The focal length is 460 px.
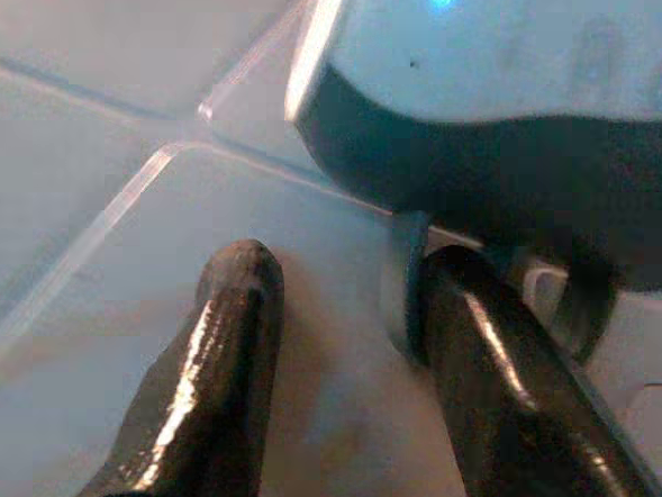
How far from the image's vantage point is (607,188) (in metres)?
0.069

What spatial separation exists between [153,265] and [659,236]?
0.093 metres

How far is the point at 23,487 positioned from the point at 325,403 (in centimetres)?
5.1

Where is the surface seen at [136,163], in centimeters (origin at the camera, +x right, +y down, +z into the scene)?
(-4.8, -2.1, 11.1)

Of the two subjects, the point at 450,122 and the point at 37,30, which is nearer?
the point at 450,122

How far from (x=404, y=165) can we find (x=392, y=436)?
5.1cm

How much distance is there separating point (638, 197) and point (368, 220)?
0.061 meters

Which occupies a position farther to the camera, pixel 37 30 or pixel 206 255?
pixel 37 30

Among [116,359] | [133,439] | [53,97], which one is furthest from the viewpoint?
[53,97]

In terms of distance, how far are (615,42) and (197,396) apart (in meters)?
0.075

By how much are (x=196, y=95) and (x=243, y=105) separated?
1.4 centimetres

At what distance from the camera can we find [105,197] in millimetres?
103

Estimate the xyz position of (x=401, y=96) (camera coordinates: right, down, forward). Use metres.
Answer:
(0.011, -0.024, 0.070)

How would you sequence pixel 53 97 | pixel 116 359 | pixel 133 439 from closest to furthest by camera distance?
pixel 133 439 < pixel 116 359 < pixel 53 97

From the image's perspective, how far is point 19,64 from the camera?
11.7cm

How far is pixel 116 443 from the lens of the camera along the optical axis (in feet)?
0.204

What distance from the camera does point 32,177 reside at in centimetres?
10.1

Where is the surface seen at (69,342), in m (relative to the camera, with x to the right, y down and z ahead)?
(-0.049, 0.018, 0.084)

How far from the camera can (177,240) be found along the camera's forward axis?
3.99 inches

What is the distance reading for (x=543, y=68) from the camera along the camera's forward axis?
64 mm

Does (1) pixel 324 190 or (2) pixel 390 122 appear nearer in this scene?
(2) pixel 390 122

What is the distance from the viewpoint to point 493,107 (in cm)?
6.7

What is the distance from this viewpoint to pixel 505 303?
73 millimetres
